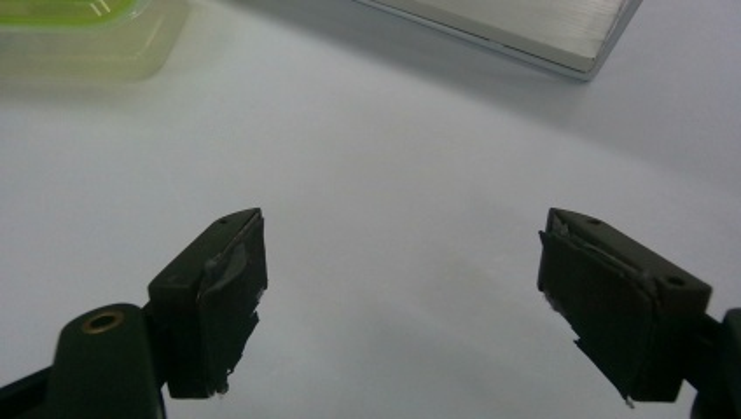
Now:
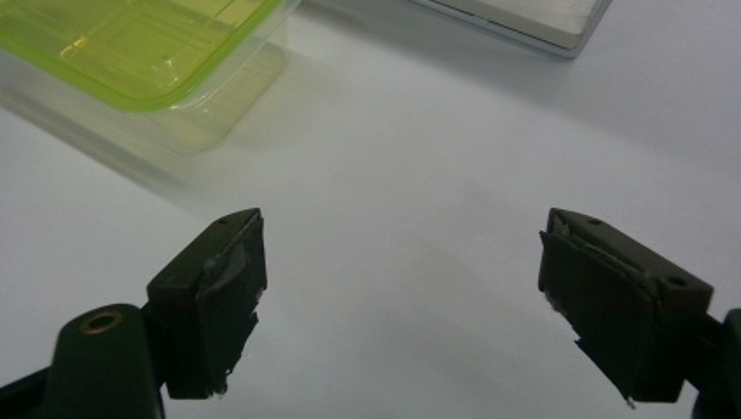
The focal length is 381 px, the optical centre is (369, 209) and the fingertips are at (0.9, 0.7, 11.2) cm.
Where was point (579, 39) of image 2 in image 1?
[594, 62]
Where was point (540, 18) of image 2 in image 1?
[554, 42]
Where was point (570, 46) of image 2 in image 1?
[585, 69]
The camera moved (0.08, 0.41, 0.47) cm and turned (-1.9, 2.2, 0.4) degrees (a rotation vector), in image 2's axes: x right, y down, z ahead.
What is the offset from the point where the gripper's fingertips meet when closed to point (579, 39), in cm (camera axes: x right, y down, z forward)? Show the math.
Same point in image 1: (594, 62)
Lens distortion: small, but the point shifts too little to triangulate reliably
Estimated depth ≈ 20.9 cm
Right of the camera = (x - centre x) × depth / focal length = (579 - 369) × 20.9 / 381 = 11.5 cm
Down from the camera = (y - centre y) × depth / focal length = (39 - 209) × 20.9 / 381 = -9.3 cm
From the fingertips = (right, down, depth) - fingertips = (11.5, -9.3, 20.9) - (0.9, 0.7, 11.2) = (10.6, -10.0, 9.7) cm
Between the fingers? no
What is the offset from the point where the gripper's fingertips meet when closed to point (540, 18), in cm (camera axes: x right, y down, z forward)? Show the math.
Same point in image 1: (554, 42)
Lens distortion: small
Without the rotation = (554, 42) rotated by (1.9, -2.2, -0.4) degrees = (538, 29)
Disparity in y = 29 - 18 = 11 px
Pixels from centre = 29 - 209 = -180 px
Depth = (focal length × move down - pixels from centre × move ahead) / disparity = (381 × 0.41 - (-180) × 0.47) / 11 = (156.21 - (-84.6)) / 11 = 240.81 / 11 = 21.9 cm
Right of the camera = (x - centre x) × depth / focal length = (540 - 369) × 21.9 / 381 = 9.8 cm
Down from the camera = (y - centre y) × depth / focal length = (18 - 209) × 21.9 / 381 = -11.0 cm
From the fingertips = (right, down, depth) - fingertips = (9.8, -11.0, 21.9) - (0.9, 0.7, 11.2) = (8.9, -11.7, 10.7) cm
Between the fingers? no
